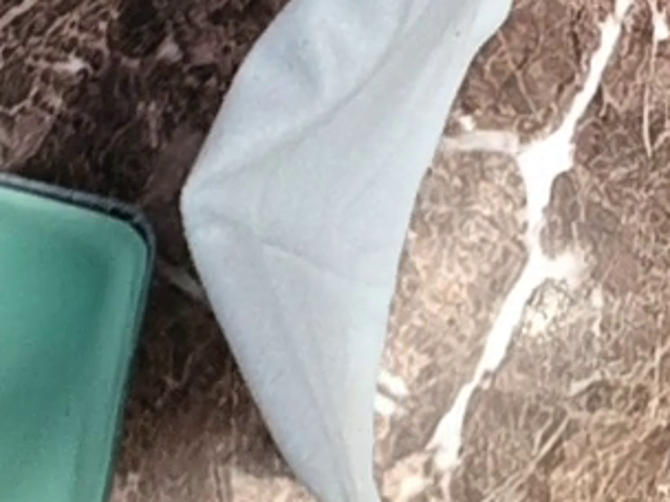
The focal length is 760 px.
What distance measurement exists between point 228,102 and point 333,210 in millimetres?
24

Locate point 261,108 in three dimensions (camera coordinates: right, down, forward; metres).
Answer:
(-0.012, -0.022, 0.117)

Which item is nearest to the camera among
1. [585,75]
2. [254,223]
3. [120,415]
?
[254,223]

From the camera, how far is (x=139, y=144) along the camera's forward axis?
15.6cm

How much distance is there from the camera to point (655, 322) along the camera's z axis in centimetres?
19.3

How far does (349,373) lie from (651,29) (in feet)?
0.44

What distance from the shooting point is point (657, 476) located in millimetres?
195

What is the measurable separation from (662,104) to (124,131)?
14.1 cm

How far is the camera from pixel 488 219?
0.585ft

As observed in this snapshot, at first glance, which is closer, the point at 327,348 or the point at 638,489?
the point at 327,348

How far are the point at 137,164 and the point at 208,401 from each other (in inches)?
2.10

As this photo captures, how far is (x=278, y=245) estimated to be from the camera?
0.12 meters

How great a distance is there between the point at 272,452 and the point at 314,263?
0.06m

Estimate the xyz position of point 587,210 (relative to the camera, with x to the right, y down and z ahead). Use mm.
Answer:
(64, -10, 186)

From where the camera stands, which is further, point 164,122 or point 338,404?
point 164,122

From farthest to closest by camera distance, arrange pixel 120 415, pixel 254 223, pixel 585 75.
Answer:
pixel 585 75 → pixel 120 415 → pixel 254 223

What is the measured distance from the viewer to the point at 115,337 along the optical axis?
0.14 m

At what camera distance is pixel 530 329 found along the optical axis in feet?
0.60

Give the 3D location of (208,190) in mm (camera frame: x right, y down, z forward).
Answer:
(-20, -9, 118)

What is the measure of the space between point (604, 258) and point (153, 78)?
12.0 cm

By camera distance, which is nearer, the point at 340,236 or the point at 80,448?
the point at 340,236

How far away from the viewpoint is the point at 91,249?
141 mm

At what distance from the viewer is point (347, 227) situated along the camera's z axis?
0.12m
